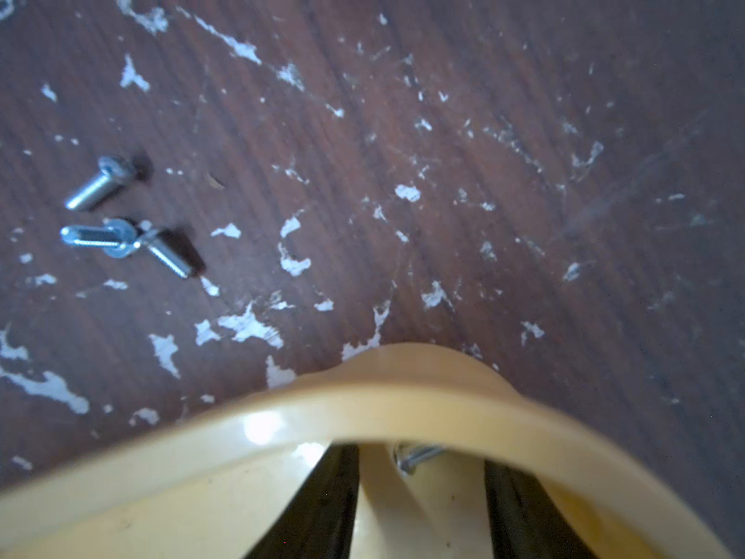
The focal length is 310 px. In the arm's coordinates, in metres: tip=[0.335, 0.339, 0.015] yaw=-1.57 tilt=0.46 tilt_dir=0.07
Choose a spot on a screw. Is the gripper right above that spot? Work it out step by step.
Screw: at (116, 171)
Where the gripper would land: (417, 450)
Offset right in the picture: about -0.093 m
Offset up in the picture: about 0.079 m
Picture right, in the arm's axes = (cos(yaw), sin(yaw)) = (cos(-1.57), sin(-1.57)) = (0.001, -1.000)
Picture up, in the arm's axes = (-sin(yaw), cos(yaw)) = (1.000, 0.001)
Move = offset right * picture right + offset up * picture up = -0.093 * (0.001, -1.000) + 0.079 * (1.000, 0.001) = (0.079, 0.093) m
New position = tip + move = (0.335, 0.339) + (0.079, 0.093) = (0.414, 0.432) m
Distance to move = sqrt(0.079^2 + 0.093^2) = 0.122 m
Lined up (within 0.02 m)? 0.122 >= 0.02, so no
